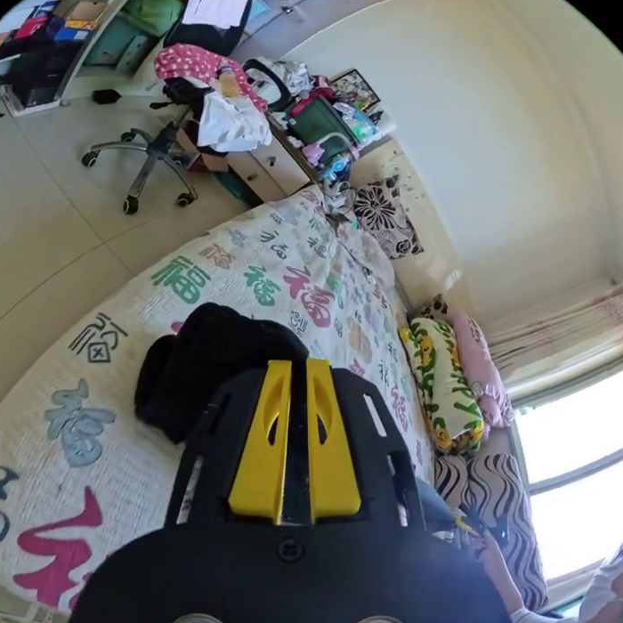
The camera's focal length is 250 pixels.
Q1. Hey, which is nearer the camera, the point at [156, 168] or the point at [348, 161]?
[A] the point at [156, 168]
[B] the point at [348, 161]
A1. A

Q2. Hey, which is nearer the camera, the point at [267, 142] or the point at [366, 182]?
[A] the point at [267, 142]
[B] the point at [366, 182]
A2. A

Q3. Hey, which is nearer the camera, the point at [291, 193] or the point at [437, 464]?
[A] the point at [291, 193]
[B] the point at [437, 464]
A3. B

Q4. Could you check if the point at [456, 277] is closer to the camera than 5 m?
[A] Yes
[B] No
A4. A

